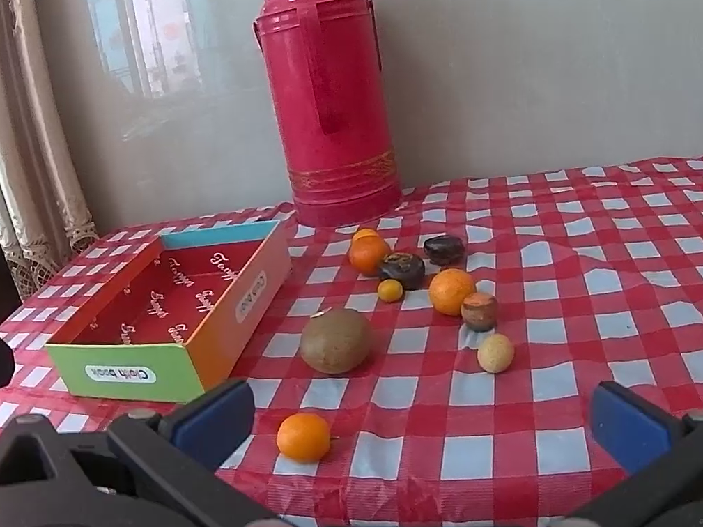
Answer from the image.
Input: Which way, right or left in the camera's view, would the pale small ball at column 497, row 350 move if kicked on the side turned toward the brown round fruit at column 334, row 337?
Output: Right
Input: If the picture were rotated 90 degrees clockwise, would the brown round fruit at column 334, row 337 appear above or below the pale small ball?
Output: Above
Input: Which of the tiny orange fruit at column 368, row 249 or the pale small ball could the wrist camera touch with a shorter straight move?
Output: The pale small ball
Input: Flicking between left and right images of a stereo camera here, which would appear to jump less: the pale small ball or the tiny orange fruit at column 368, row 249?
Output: The tiny orange fruit
